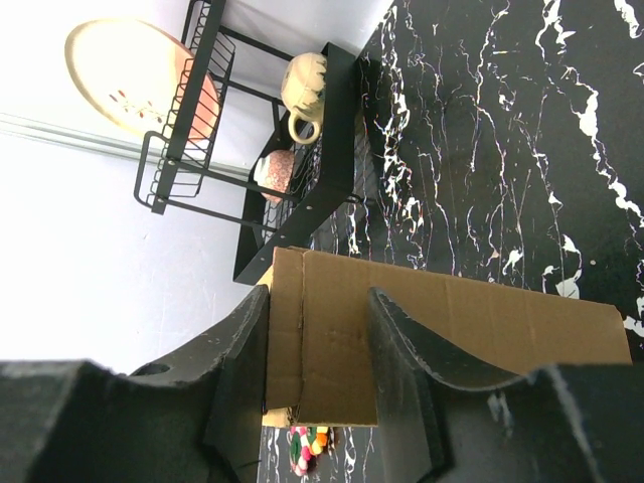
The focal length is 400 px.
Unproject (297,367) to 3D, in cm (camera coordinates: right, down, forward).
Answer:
(-1.0, 4.1, 13.2)

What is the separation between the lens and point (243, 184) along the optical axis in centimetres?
50.7

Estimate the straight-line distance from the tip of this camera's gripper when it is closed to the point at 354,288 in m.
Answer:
0.013

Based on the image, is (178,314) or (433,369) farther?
(178,314)

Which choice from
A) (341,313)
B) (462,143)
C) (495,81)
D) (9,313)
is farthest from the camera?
(9,313)

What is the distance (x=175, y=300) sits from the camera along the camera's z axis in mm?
818

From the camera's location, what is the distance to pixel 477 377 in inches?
2.70

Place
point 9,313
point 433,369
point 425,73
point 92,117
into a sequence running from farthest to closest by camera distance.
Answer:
point 92,117 → point 9,313 → point 425,73 → point 433,369

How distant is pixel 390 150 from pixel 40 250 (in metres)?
0.699

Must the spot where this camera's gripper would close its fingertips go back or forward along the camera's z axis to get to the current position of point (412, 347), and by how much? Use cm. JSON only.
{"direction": "back", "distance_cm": 6.1}

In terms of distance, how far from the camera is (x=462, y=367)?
75 mm

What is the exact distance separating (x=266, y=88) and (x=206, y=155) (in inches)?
9.77

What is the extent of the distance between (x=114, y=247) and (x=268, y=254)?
1.205 feet

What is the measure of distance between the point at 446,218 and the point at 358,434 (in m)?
0.257

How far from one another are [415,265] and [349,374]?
264 mm

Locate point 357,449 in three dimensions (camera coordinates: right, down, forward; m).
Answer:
(0.035, 0.224, 0.432)

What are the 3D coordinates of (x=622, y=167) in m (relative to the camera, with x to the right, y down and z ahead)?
(0.166, -0.044, 0.219)

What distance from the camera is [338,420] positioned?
132mm

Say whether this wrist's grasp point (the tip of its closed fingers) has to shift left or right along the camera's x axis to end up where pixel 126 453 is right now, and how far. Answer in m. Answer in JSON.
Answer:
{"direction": "left", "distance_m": 0.020}

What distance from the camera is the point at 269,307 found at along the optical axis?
0.132 meters

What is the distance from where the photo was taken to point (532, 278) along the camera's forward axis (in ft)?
0.858

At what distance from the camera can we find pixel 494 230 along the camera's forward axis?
0.299 m

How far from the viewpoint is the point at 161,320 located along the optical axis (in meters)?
0.795

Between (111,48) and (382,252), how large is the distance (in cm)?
43.3

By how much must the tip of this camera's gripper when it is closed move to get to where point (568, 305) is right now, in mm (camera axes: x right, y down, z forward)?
(117, 9, 37)

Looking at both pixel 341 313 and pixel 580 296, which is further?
pixel 580 296

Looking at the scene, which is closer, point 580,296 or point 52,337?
point 580,296
